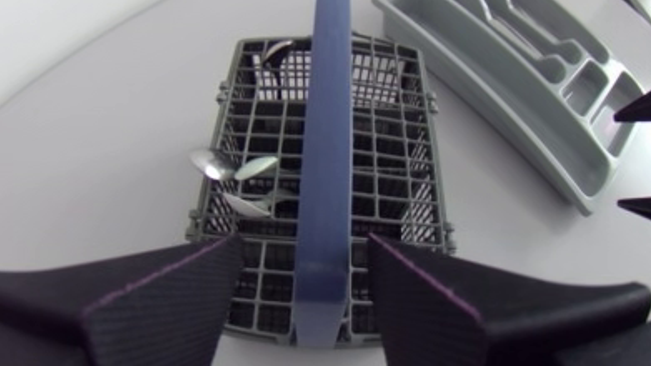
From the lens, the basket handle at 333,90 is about 16 cm away.
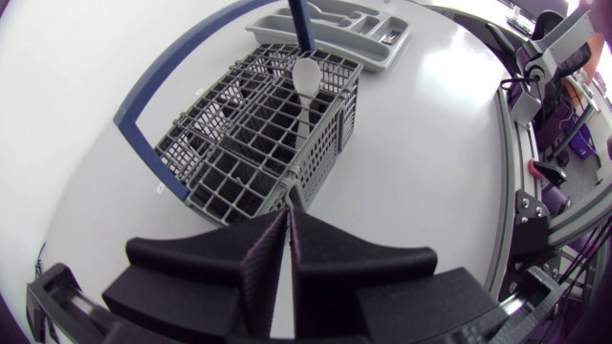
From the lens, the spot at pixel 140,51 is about 59 cm away.
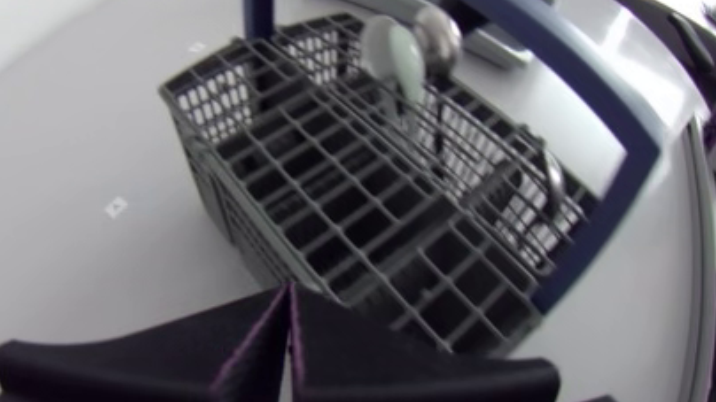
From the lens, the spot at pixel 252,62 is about 23 cm away.
